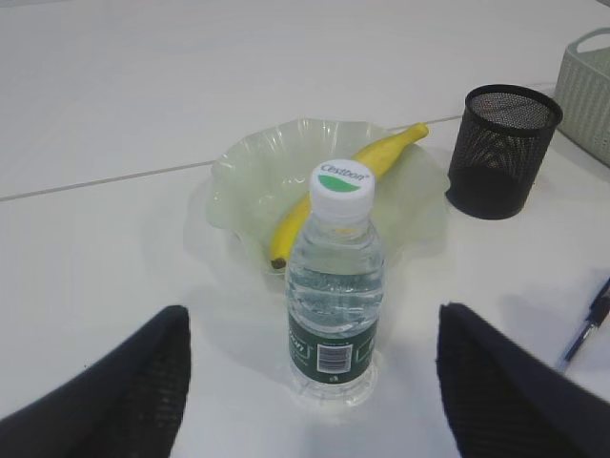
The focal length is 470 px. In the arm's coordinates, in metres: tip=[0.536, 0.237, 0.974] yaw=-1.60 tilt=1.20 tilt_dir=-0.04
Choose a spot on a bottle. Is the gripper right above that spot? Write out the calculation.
Bottle: pixel (336, 286)
Spot straight below the gripper: below the image
Error right in the image ≈ 0.016 m
Error up in the image ≈ 0.092 m
Image right, in the arm's axes = (cos(yaw), sin(yaw)) = (cos(-1.60), sin(-1.60)) = (-0.029, -1.000)
Image up, in the arm's axes = (-sin(yaw), cos(yaw)) = (1.000, -0.029)
Move = error right * image right + error up * image up = 0.016 * (-0.029, -1.000) + 0.092 * (1.000, -0.029) = (0.092, -0.019) m
Target = tip + move = (0.536, 0.237) + (0.092, -0.019) = (0.628, 0.218) m
Length of the move = sqrt(0.092^2 + (-0.019)^2) = 0.094 m
Lined up (within 0.02 m)? 0.094 >= 0.02, so no
